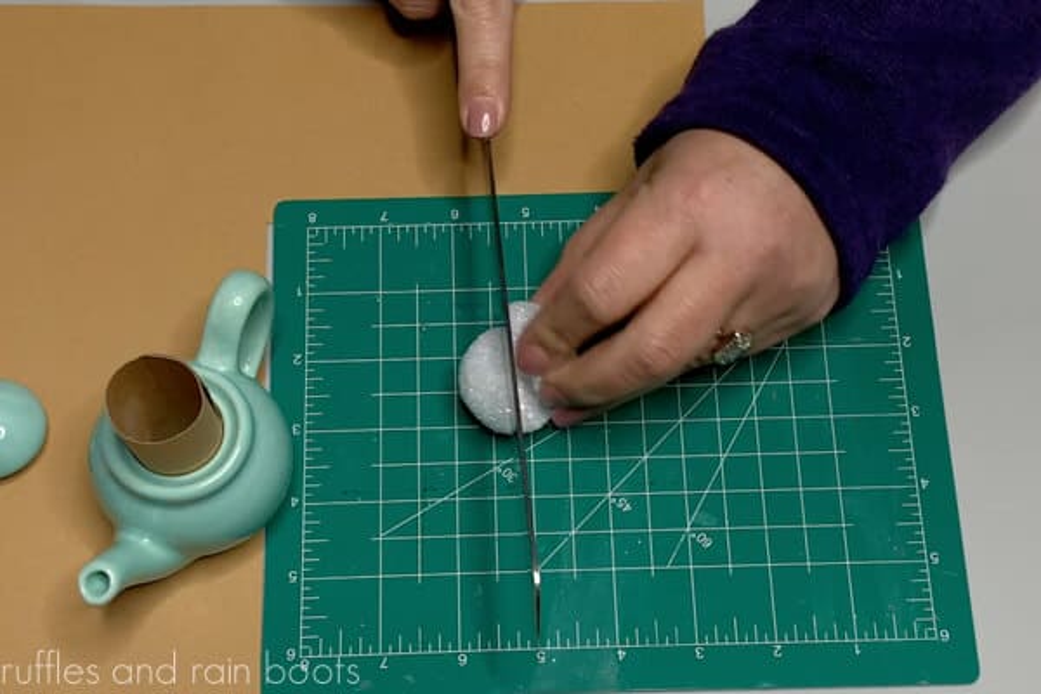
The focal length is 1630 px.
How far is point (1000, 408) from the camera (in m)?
0.571
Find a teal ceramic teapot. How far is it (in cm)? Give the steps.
Position in the image: (195, 451)
Opposite edges: (101, 604), (264, 281)
Apparent size = sqrt((264 - 101)^2 + (604 - 281)^2) = 362 px
Actual size ≈ 11.3 cm
Depth = focal length * actual size / apparent size = 1630 * 11.3 / 362 = 50.9 cm
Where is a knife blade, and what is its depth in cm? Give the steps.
Position in the image: (512, 382)
Opposite edges: (488, 139), (540, 632)
Apparent size = sqrt((540 - 488)^2 + (632 - 139)^2) = 496 px
Actual size ≈ 16.2 cm
Depth = focal length * actual size / apparent size = 1630 * 16.2 / 496 = 53.2 cm
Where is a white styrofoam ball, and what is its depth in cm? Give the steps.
Position in the image: (497, 379)
Opposite edges: (505, 432), (510, 304)
Apparent size = sqrt((510 - 505)^2 + (432 - 304)^2) = 128 px
Actual size ≈ 4.4 cm
Depth = focal length * actual size / apparent size = 1630 * 4.4 / 128 = 56.0 cm
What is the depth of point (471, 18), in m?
0.566
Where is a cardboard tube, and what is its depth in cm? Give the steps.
Position in the image: (163, 415)
Opposite edges: (124, 365), (203, 464)
Apparent size = sqrt((203 - 124)^2 + (464 - 365)^2) = 127 px
Actual size ≈ 3.8 cm
Depth = focal length * actual size / apparent size = 1630 * 3.8 / 127 = 48.8 cm
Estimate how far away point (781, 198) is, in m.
0.522
